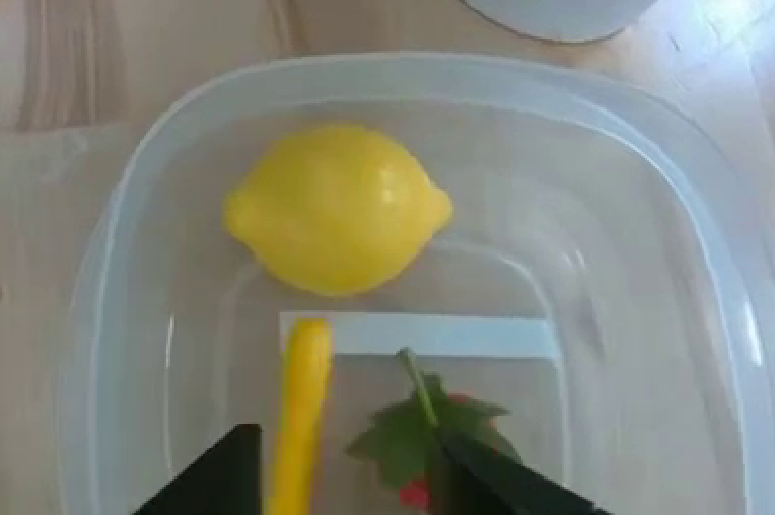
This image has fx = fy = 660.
[request] To aim at the yellow lemon at (333, 207), where should the TCP go, across and up or down? Reply in plain English.
[reply] The end effector points straight at the yellow lemon at (333, 207) after shifting 2 mm to the left and 31 mm up.
[request] Measured only along the gripper's pointing direction, how far away from the fingertips is the yellow lemon at (333, 207)? Reply in plain English.
[reply] Along the gripper's pointing direction, the yellow lemon at (333, 207) lies ahead of the fingertips by 59 mm.
[request] How big is the sideways gap from the hand to the yellow banana at (297, 445), and which way? Reply in plain English.
[reply] To line the gripper up with the yellow banana at (297, 445), it needs to move 11 mm to the left.
[request] How far in the gripper's pointing direction does the yellow banana at (297, 445) lie beyond the fingertips? Reply in plain English.
[reply] The approach depth from the fingertips to the yellow banana at (297, 445) is about 60 mm.
